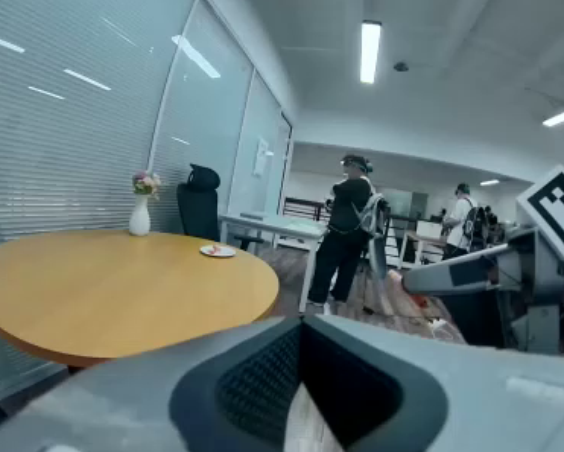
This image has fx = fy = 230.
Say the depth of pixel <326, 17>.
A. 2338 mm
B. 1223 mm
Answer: A
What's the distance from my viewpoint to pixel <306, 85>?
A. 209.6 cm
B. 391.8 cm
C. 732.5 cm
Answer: B
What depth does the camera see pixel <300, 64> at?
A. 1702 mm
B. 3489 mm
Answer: B
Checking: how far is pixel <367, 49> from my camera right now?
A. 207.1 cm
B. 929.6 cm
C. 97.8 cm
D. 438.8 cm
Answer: A
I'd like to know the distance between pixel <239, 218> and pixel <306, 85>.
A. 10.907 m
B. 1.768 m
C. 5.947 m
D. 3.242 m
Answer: D
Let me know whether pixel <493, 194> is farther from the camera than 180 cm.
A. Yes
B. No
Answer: A
